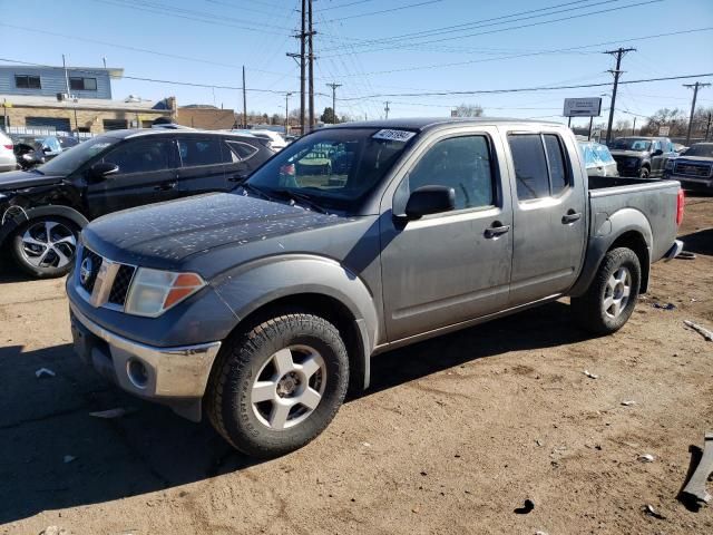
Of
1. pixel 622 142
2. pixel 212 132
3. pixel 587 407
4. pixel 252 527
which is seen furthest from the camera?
pixel 622 142

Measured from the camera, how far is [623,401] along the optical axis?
3.89 metres

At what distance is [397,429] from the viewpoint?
11.2 ft

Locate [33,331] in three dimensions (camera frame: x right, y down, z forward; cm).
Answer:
(-282, 56, 482)

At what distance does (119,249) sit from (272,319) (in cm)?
88

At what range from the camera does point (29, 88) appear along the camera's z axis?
169ft

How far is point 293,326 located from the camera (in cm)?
293

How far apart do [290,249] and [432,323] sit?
48.4 inches

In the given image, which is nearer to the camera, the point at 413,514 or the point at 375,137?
the point at 413,514

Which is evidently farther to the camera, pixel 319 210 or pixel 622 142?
pixel 622 142

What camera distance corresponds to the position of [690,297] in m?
6.51

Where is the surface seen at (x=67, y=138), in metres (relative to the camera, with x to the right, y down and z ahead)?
(-12.37, -5.51, 23.59)

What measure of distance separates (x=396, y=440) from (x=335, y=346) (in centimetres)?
72

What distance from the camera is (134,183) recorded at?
6832mm

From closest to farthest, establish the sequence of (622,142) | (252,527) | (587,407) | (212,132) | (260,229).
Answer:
(252,527) < (260,229) < (587,407) < (212,132) < (622,142)

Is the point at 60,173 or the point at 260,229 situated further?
the point at 60,173

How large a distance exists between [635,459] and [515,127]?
7.99 ft

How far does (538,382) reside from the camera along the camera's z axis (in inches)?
163

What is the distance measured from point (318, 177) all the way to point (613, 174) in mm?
12459

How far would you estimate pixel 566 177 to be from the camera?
14.6 ft

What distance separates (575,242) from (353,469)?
2.64 metres

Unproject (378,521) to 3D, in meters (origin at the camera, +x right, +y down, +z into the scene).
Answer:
(0.10, 1.20, 2.62)

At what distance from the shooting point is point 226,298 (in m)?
2.70
